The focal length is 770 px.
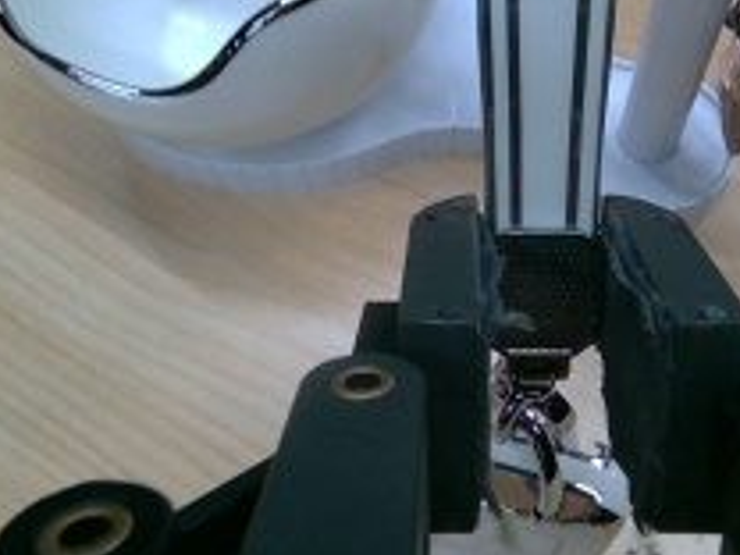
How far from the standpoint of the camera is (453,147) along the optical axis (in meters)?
0.255

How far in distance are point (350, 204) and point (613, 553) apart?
0.132 m

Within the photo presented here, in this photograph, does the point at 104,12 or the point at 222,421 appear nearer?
the point at 222,421

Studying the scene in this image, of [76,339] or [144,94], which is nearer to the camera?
[144,94]

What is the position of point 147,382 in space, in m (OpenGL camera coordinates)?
(-0.064, -0.030, -0.241)

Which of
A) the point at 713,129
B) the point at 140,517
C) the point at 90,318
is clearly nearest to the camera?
the point at 140,517

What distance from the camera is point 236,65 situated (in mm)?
187

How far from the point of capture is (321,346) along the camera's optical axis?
0.238 metres

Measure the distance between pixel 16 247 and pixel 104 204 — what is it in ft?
0.099

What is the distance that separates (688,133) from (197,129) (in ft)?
0.486

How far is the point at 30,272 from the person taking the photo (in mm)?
263

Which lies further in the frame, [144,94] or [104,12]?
[104,12]

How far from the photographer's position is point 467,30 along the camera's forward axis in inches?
10.45

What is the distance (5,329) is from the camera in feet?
0.837

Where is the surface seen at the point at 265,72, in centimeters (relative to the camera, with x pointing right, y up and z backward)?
(-2.5, 5.0, -19.1)

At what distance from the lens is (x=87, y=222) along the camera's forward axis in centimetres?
26.9

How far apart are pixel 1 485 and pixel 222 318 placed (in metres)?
0.074

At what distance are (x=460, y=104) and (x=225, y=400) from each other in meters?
0.118

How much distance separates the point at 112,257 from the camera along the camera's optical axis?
10.27 inches

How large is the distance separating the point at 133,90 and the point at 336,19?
5.3cm

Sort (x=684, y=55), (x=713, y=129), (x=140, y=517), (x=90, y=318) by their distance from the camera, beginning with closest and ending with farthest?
(x=140, y=517)
(x=684, y=55)
(x=713, y=129)
(x=90, y=318)

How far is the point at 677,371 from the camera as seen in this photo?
70 millimetres

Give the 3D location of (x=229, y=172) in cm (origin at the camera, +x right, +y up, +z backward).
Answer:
(-4.5, 3.5, -26.0)
